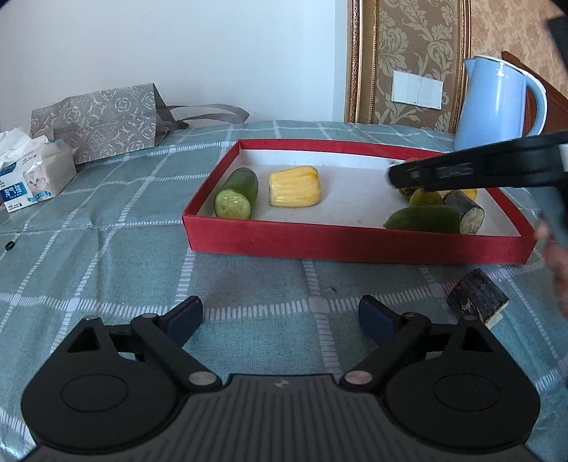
To look directly at the grey paper bag at pixel (99, 121), should a person sharing the camera's viewpoint turn left or right?
=> left
Pushing the grey paper bag at pixel (99, 121) leftward: does that bring it nearer the image centre?
=> no
